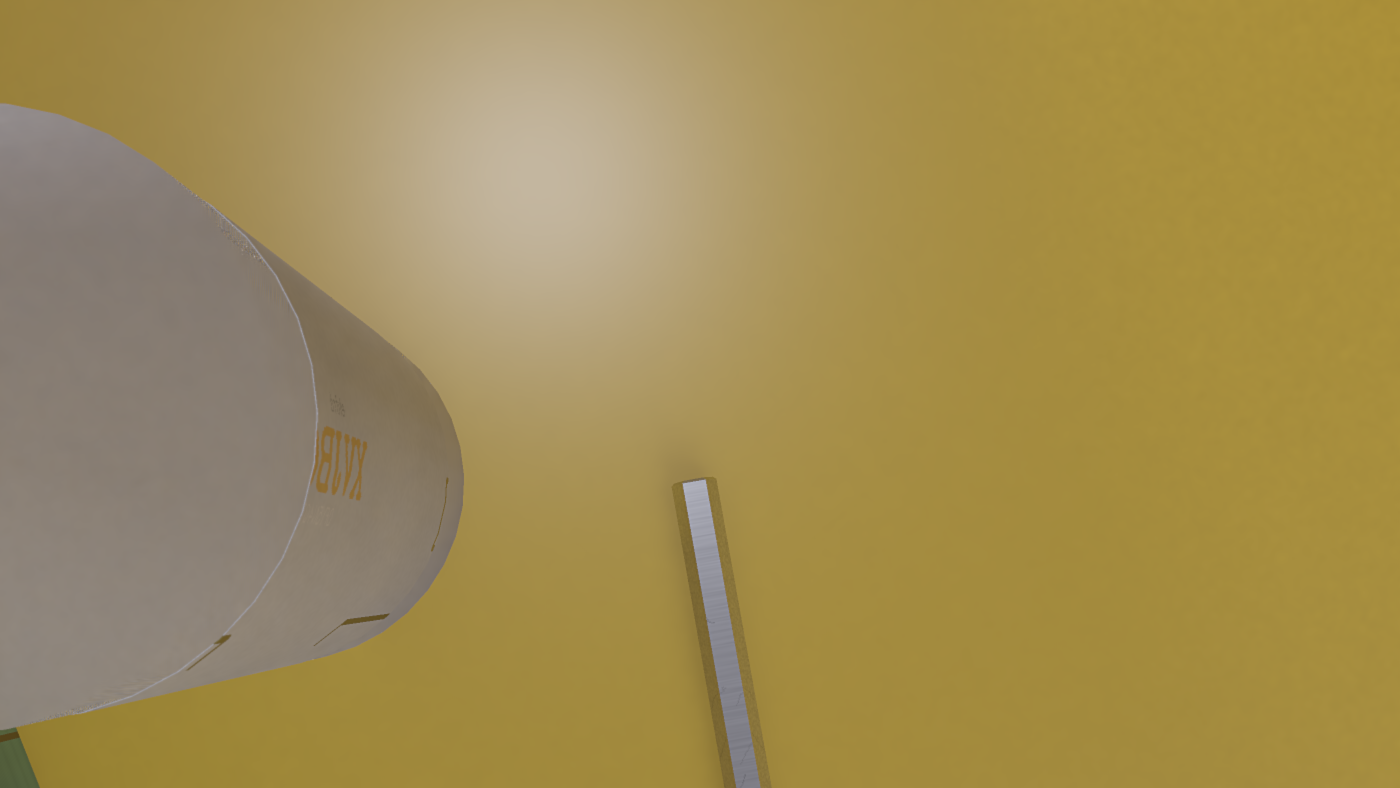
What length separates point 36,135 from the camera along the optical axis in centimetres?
11.6

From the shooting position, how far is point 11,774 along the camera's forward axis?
0.212m

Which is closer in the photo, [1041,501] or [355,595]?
[355,595]

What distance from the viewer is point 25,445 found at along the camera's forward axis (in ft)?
0.324

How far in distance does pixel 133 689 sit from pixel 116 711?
101 millimetres

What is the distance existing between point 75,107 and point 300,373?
125 millimetres

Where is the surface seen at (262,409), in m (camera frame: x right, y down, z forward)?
(-0.035, 0.001, 0.120)

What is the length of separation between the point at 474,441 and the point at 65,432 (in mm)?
124

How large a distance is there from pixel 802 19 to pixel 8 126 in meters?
0.142

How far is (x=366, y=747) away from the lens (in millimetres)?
220

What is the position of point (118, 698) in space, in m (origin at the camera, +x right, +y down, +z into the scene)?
(-0.051, 0.027, 0.130)

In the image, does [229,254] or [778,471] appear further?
[778,471]

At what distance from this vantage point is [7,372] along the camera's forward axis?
0.097 meters

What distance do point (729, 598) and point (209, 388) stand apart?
4.55 inches

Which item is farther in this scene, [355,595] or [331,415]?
[355,595]

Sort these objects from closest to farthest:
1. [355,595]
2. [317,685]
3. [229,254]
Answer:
1. [229,254]
2. [355,595]
3. [317,685]

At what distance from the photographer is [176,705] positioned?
22.0 cm

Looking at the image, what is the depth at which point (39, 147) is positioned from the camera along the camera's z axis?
0.374 ft

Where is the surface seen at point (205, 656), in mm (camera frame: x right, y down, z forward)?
(-45, 24, 136)

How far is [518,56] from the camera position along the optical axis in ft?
0.763

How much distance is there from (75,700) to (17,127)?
0.149 feet

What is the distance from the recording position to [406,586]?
0.665ft

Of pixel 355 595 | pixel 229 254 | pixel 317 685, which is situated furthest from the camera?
pixel 317 685
